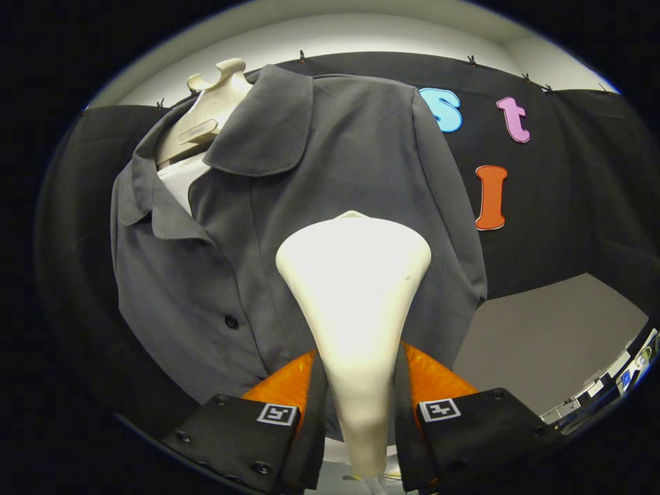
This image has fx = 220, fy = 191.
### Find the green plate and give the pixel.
Green plate not found.

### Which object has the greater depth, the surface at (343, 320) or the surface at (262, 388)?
The surface at (343, 320).

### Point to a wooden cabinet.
Not visible.

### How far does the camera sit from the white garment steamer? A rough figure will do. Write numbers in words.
Five inches.

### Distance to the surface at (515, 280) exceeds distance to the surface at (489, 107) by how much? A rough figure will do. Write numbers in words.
Eleven inches.

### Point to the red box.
No red box in view.

